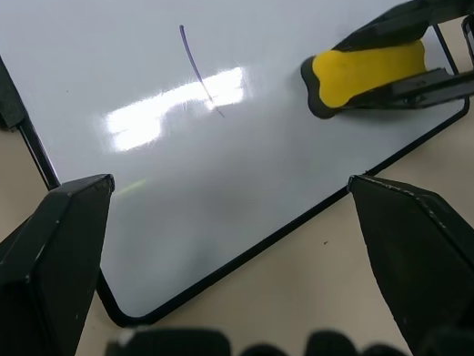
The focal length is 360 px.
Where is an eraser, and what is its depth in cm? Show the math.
Position in the image: (368, 73)
Edge pixels: (308, 92), (424, 47)
Span in the image = sqrt((424 - 308)**2 + (92 - 47)**2) = 124 px
True span ~ 6.8 cm
Depth = focal length * true span / span in the image = 360 * 6.8 / 124 = 19.7 cm
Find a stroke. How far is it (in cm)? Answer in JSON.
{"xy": [195, 67], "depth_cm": 17.8}
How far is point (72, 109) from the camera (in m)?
0.153
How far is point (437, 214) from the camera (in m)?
0.071
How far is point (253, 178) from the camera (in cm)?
18.3
